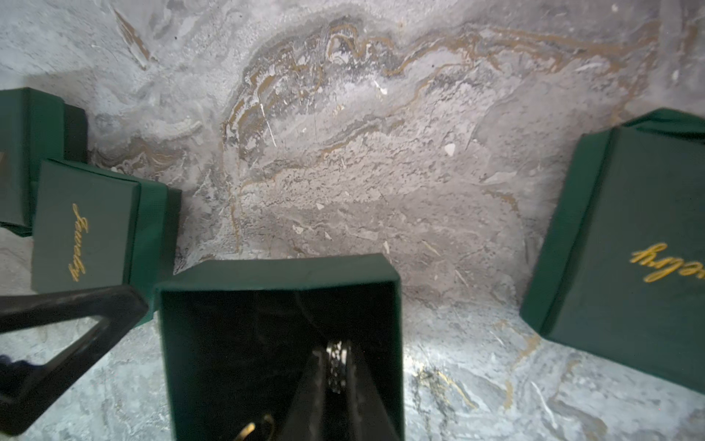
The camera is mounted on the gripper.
Operator: Compared with point (172, 124), is point (295, 82) closer to the camera? (yes/no)
Robot: Yes.
Operator: Compared with point (199, 20), is point (429, 253) closer to the camera? (yes/no)
Robot: Yes.
Operator: Compared with point (626, 220), is point (462, 389) closer to the camera? (yes/no)
Robot: No.
Operator: Estimate depth: point (344, 128). (Unit: cm) Tell me briefly.
Robot: Estimated at 14.6 centimeters.
Operator: If you measured straight from point (295, 82) to point (462, 389) with a ruler, what would you get? (Unit: cm) Tell me briefly.
Robot: 19.1 centimeters or so.
